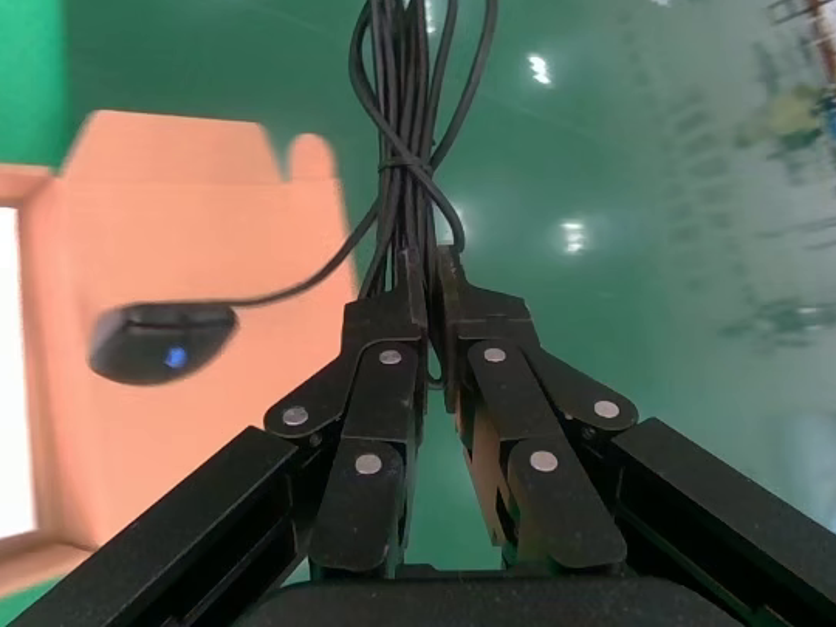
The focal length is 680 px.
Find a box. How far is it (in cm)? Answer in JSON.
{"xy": [171, 217], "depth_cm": 49.0}
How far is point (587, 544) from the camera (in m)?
0.075
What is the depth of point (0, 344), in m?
0.431
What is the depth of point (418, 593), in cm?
6.6
